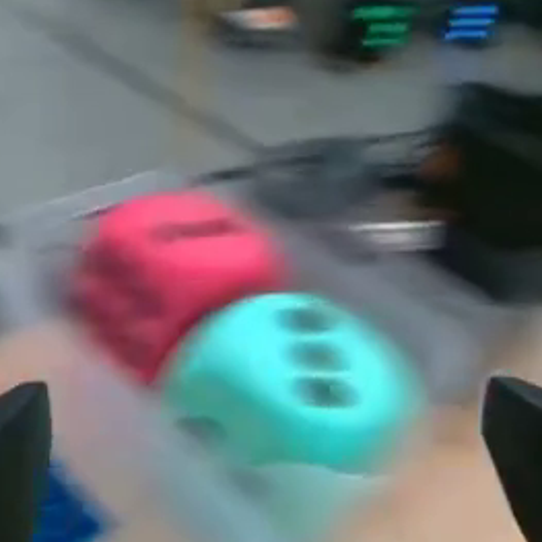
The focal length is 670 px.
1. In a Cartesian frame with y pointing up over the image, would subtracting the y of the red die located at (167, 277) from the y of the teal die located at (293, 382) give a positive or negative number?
negative
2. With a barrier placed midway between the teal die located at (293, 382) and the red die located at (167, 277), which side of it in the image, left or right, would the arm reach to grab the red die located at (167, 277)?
left
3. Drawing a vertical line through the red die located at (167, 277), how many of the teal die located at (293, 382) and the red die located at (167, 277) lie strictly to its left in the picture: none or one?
none
